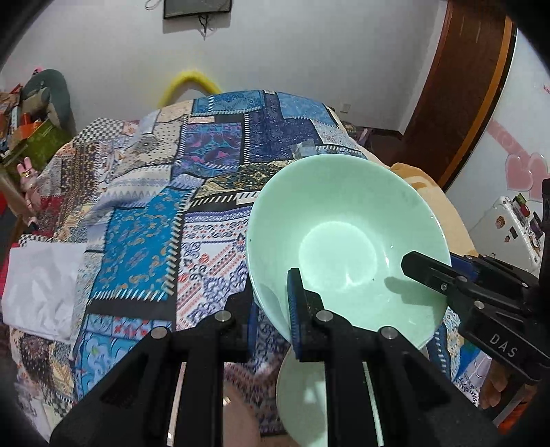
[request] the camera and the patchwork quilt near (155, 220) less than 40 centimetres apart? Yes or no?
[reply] Yes.
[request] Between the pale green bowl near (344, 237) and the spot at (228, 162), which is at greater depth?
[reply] The spot at (228, 162).
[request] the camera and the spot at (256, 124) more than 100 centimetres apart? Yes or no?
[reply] No.
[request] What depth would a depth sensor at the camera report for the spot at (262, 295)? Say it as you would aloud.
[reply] Ten centimetres.
